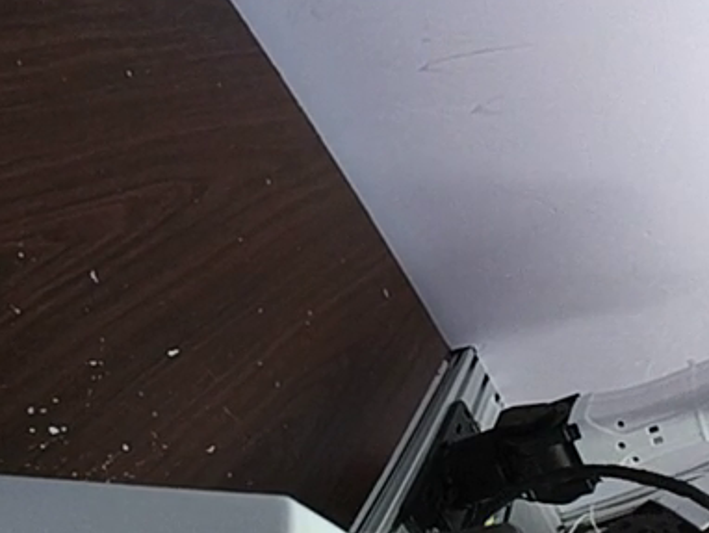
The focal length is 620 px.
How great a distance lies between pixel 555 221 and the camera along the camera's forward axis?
0.69 metres

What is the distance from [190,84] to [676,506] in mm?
488

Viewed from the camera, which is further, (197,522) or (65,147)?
(65,147)

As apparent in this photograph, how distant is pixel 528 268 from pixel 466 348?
12.8 centimetres

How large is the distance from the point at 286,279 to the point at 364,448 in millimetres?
153

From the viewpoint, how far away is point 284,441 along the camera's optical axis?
419 millimetres

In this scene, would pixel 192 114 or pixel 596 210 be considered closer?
pixel 192 114

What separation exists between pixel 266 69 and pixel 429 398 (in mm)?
391

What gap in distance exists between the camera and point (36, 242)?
0.32 meters

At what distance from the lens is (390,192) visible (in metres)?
0.74

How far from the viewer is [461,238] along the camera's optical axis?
0.73 m

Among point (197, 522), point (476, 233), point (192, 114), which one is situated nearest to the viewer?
point (197, 522)

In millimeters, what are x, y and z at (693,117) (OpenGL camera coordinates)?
(369, 157, -598)

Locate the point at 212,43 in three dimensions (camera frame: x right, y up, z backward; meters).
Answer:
(-0.139, 0.224, -0.588)

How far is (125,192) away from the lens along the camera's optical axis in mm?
399

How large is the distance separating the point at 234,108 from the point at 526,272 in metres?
0.38

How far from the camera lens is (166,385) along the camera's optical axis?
357 millimetres

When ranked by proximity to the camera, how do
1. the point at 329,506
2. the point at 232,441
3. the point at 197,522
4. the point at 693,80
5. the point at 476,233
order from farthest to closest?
the point at 476,233 > the point at 693,80 > the point at 329,506 > the point at 232,441 > the point at 197,522

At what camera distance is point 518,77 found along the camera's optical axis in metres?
0.65

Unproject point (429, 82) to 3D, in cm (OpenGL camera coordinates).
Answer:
(8.8, 20.8, -69.0)

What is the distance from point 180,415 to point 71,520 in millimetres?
218

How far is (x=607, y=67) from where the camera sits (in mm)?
616

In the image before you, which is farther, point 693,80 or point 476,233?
point 476,233
